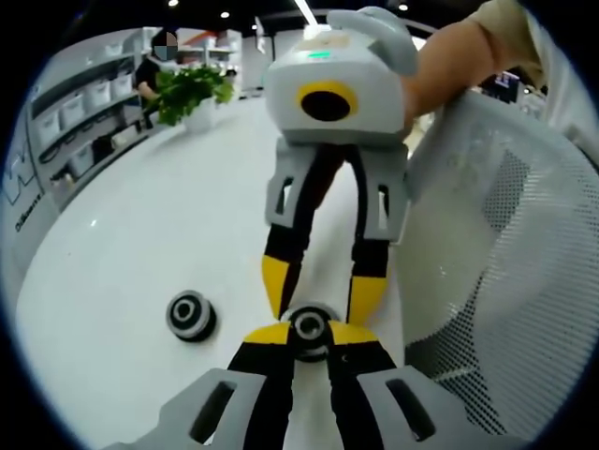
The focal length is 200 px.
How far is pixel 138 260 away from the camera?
0.604 feet

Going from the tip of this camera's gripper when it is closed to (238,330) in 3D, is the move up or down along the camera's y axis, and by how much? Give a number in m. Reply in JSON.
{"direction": "down", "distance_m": 0.020}

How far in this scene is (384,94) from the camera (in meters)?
0.067

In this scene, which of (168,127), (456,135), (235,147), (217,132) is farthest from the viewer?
(168,127)

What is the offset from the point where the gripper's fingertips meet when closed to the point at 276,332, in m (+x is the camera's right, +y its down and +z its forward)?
(-0.019, -0.005, -0.021)

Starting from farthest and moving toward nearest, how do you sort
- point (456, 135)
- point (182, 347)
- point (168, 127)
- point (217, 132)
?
point (168, 127) > point (217, 132) > point (456, 135) > point (182, 347)

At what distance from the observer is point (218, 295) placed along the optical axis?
0.157m

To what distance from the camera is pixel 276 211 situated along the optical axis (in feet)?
0.437

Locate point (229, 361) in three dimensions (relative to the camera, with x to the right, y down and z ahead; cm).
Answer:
(-5.7, 9.7, 11.6)

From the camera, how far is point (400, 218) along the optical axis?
0.354ft

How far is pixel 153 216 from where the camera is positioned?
0.248 m

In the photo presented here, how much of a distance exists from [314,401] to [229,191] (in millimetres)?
277

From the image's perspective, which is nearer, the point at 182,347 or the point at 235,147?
the point at 182,347

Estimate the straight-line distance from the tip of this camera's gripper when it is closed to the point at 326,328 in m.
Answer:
0.012

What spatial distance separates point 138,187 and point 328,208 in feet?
1.415

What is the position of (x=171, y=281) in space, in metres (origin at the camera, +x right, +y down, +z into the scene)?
(-0.138, 0.053, 0.166)

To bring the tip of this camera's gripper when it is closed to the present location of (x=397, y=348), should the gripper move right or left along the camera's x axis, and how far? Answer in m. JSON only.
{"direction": "right", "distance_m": 0.065}

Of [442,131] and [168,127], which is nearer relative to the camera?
[442,131]

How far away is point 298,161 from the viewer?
0.129 meters

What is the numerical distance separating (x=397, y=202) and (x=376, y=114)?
0.171 feet

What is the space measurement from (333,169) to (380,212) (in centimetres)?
4.9

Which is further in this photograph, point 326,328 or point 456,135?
point 456,135

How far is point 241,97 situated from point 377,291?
2069 millimetres

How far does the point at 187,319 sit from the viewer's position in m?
0.120

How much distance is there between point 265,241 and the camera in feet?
0.668

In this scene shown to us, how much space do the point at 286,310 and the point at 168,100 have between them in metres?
0.772

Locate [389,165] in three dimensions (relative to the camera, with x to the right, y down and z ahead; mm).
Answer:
(51, -39, 109)
